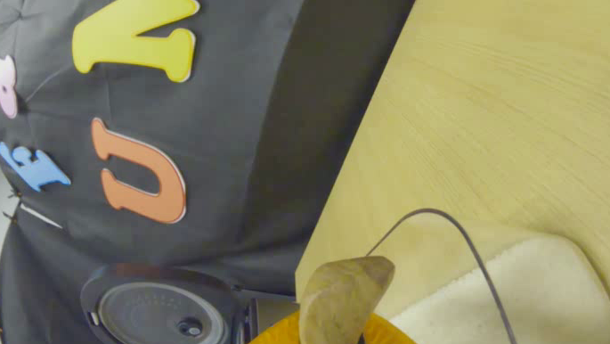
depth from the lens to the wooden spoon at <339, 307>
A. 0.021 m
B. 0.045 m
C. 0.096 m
C

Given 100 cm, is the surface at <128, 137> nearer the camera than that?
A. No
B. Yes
B

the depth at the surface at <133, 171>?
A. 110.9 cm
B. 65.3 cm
B

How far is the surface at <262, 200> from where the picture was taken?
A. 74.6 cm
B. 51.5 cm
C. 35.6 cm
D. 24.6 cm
A

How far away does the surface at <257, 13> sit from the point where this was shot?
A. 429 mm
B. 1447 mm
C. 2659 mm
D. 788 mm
A

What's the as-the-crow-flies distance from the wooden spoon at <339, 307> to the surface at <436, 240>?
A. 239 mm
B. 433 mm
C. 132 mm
A

